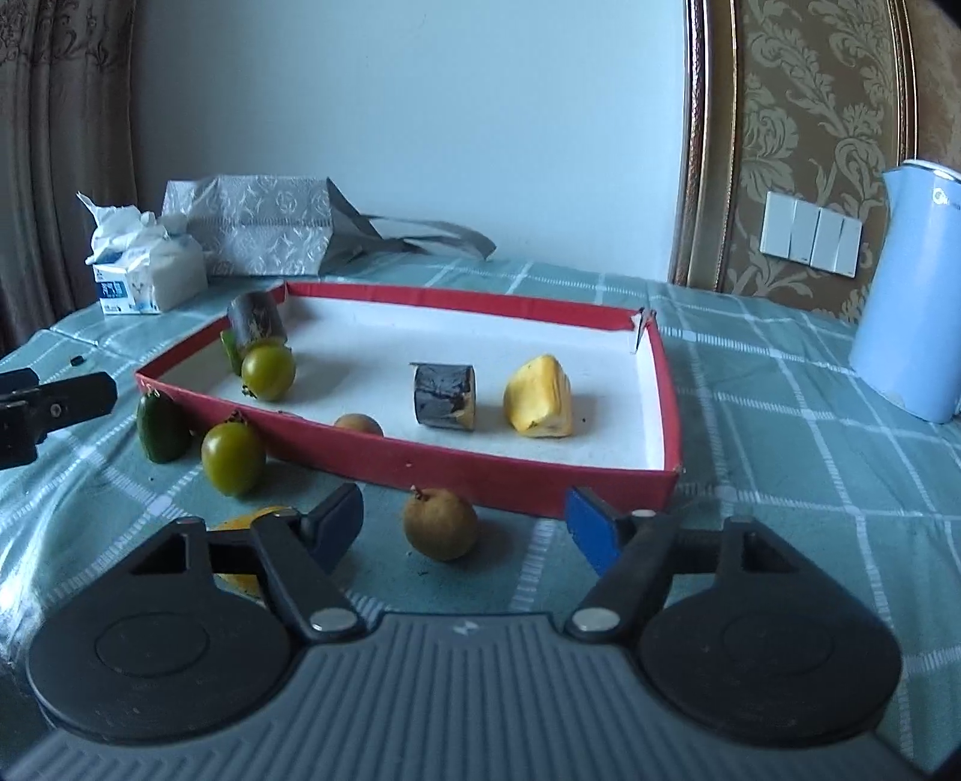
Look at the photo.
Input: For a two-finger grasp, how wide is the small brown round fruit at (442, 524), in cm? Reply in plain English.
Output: The estimated width of the small brown round fruit at (442, 524) is 3.1 cm.
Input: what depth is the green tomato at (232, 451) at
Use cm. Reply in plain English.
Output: Relative to the camera, the green tomato at (232, 451) sits at a depth of 18.7 cm.
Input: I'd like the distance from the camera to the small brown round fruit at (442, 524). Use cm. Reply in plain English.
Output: The z-distance from the camera to the small brown round fruit at (442, 524) is 16.3 cm.
